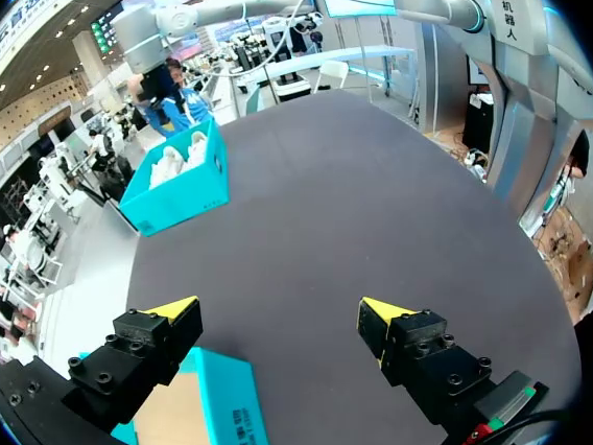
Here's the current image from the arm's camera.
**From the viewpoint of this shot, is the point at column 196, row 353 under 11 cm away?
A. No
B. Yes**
A

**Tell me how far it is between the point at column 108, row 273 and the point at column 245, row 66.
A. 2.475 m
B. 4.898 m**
B

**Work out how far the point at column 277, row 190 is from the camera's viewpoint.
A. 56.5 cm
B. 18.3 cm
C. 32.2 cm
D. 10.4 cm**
A

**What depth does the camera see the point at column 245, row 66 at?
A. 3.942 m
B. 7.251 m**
A

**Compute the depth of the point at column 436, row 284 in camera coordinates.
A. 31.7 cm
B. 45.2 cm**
A

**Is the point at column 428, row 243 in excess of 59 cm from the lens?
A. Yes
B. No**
B

